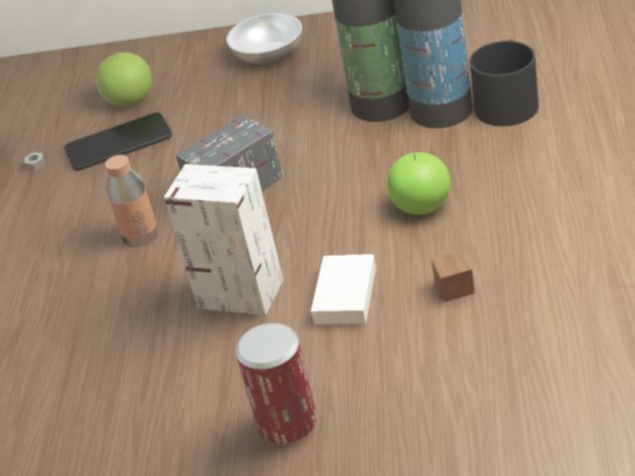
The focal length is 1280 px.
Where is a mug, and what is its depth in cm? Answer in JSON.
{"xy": [504, 90], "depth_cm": 171.8}
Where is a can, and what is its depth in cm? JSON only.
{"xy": [277, 383], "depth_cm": 130.8}
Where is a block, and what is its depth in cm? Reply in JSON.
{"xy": [452, 276], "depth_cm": 148.0}
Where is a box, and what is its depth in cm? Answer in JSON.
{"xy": [343, 290], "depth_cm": 151.3}
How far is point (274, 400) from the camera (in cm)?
132.2
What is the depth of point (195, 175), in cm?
148.3
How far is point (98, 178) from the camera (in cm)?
182.5
